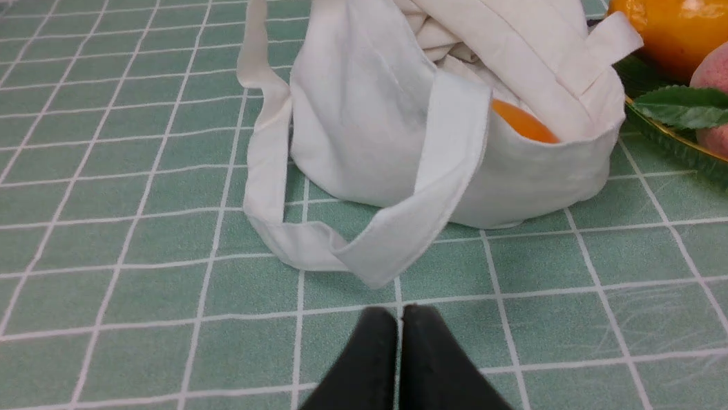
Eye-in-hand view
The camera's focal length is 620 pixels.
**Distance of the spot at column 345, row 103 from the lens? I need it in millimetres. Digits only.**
288

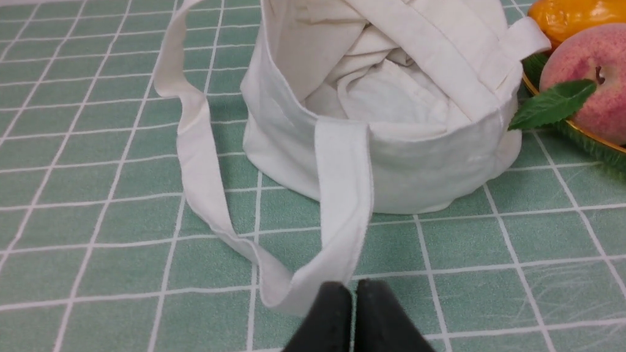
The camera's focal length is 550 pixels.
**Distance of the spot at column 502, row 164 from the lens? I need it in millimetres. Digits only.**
299

